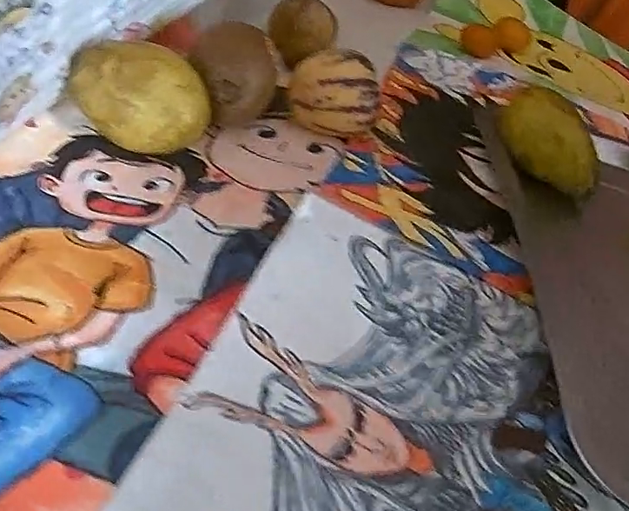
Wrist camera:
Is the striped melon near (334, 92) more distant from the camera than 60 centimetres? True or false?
False.

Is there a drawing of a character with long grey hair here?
Yes, a drawing shows a character with long, flowing grey hair.

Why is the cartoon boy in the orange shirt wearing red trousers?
His trousers are actually blue, not red.

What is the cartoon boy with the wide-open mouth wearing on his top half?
An orange T-shirt

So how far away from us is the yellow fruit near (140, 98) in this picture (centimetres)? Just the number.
28.5

